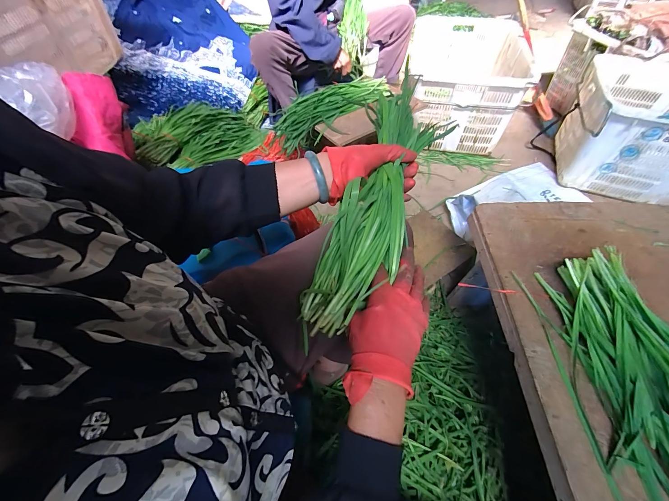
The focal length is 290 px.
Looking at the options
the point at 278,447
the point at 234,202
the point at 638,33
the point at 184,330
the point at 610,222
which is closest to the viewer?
the point at 184,330

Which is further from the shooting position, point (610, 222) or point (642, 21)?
point (642, 21)

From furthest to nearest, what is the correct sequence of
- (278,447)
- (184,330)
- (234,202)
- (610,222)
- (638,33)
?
(638,33), (610,222), (234,202), (278,447), (184,330)

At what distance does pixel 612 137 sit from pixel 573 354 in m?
0.946

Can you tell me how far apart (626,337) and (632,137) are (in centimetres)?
90.2

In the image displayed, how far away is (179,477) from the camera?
159 mm

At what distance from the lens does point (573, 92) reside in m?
1.384

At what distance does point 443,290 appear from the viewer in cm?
92.8

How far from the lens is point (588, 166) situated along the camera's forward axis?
1.077 meters

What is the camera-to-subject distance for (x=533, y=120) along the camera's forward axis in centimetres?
146.4

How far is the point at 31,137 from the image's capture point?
176mm

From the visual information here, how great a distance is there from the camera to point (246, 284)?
0.454 metres

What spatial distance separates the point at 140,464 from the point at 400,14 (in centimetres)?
160.4

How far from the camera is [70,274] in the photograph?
6.60 inches

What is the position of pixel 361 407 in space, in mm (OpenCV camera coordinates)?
(26, 151, 277)

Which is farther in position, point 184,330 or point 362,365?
point 362,365

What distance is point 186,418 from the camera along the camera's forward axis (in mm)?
188

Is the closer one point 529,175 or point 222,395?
point 222,395

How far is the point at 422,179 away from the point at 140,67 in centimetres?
140.6

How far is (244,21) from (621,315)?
7.070 ft

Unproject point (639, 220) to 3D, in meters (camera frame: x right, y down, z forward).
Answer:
(0.647, -0.064, 0.613)

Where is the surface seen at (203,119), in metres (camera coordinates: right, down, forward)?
(-0.534, -0.536, 1.181)

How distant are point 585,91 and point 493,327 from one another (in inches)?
40.23
